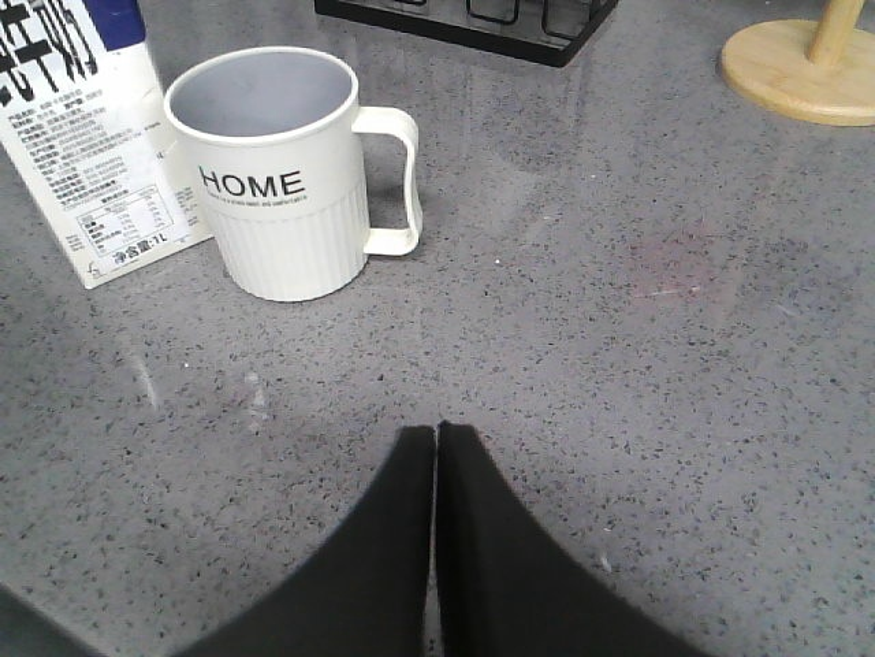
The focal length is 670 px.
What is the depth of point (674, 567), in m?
0.245
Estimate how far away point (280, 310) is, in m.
0.334
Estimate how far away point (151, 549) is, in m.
0.252
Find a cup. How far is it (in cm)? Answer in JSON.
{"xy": [268, 119], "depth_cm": 34.7}
